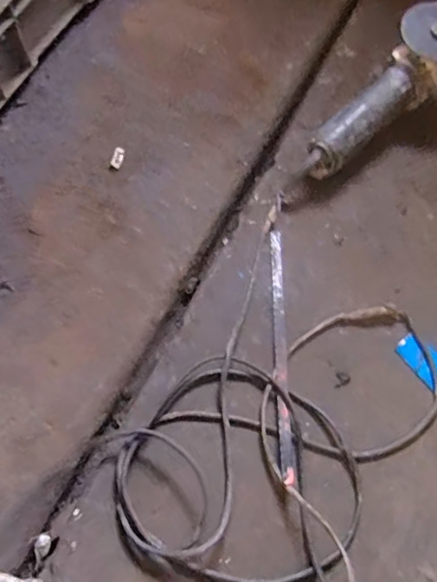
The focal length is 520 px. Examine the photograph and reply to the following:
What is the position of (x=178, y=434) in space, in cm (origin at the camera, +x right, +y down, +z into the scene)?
(-4.2, 15.2, 54.9)

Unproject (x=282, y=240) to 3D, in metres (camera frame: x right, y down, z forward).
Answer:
(0.080, -0.062, 0.656)

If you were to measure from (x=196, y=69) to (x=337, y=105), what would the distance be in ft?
0.679

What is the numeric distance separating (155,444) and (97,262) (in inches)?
8.99

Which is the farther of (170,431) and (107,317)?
(107,317)

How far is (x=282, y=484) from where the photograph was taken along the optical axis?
52.8cm

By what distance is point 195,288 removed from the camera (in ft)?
2.077

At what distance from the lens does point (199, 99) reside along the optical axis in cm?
74.0

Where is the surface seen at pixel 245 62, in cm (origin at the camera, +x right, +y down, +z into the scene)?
(3.9, -33.0, 76.9)

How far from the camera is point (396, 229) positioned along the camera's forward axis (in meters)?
0.665

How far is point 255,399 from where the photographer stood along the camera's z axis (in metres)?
0.568

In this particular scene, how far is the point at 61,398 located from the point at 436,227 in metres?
0.499

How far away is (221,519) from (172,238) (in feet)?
1.078

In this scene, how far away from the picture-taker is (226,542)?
20.17 inches

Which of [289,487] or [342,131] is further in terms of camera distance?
[342,131]

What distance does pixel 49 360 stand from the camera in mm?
584

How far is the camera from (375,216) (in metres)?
0.673

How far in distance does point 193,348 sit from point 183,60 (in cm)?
43.2

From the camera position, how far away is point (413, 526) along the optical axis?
1.730 ft

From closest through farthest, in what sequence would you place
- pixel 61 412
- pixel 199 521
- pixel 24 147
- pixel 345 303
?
1. pixel 199 521
2. pixel 61 412
3. pixel 345 303
4. pixel 24 147

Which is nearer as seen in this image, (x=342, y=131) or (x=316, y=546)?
(x=316, y=546)

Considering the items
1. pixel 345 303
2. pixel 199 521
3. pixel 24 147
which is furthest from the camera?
pixel 24 147

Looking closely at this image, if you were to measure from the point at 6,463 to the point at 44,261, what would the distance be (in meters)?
0.233
